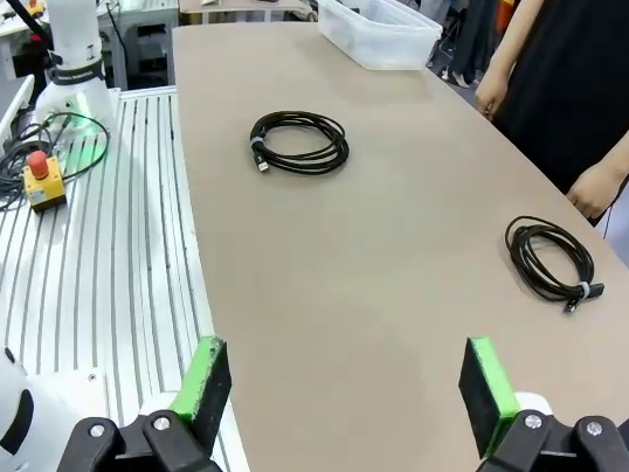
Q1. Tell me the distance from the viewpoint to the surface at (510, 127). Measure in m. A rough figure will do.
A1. 0.88 m

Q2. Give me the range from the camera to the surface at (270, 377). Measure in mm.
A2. 369 mm

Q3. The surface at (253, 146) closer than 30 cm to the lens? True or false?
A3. False

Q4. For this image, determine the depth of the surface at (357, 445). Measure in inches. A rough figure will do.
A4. 13 in

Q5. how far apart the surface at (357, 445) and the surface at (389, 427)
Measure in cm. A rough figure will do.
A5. 4 cm

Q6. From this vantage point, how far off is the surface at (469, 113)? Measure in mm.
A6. 812 mm

